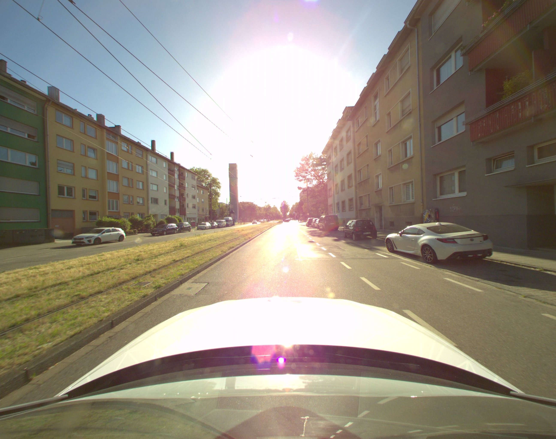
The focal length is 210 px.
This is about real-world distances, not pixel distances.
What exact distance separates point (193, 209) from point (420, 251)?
59.9 meters

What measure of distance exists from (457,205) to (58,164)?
37888 millimetres

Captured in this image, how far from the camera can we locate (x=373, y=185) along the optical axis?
20.9 metres

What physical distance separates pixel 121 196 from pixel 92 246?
62.0 ft

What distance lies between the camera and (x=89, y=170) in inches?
1179

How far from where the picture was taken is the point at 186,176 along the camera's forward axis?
183 ft

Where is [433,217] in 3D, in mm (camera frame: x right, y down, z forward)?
(8774, -47, 12028)

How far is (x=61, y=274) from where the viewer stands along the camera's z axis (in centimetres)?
588

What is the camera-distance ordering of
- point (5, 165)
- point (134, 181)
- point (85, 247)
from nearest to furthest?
point (85, 247) < point (5, 165) < point (134, 181)

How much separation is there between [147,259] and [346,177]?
27.2 meters

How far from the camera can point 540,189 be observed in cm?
769

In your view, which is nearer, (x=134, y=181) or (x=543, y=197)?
(x=543, y=197)

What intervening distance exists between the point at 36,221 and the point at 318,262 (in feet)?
101

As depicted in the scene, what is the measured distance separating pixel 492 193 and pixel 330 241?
8261 mm

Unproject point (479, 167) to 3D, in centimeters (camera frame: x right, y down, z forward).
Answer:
(899, -230, 944)

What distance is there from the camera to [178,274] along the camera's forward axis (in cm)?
549

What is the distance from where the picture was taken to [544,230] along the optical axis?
7.66 metres

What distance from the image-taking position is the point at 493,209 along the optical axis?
892 centimetres

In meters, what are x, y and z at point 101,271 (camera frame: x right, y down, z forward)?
(-5.18, 1.51, 5.99)

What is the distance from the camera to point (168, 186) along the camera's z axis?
47.3m

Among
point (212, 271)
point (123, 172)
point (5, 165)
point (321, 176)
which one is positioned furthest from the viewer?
point (321, 176)

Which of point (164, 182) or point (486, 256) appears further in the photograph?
point (164, 182)

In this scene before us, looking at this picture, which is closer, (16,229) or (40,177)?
(16,229)
